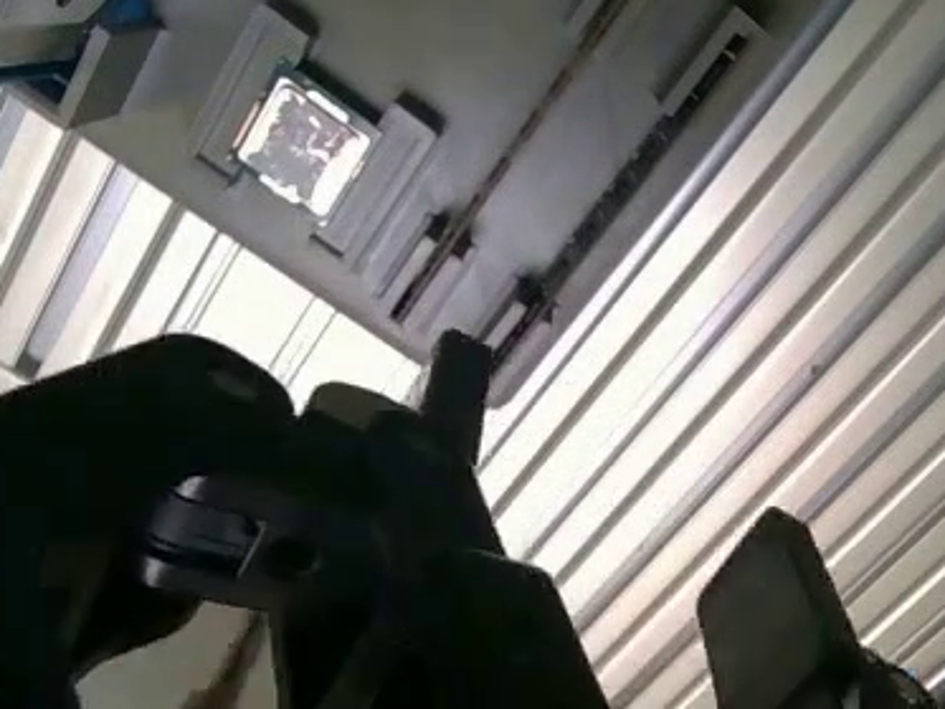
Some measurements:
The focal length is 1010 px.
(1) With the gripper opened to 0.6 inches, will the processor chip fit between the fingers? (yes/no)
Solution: no
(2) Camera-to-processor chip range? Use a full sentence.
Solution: Looking through the camera, the processor chip is about 12.4 inches away.
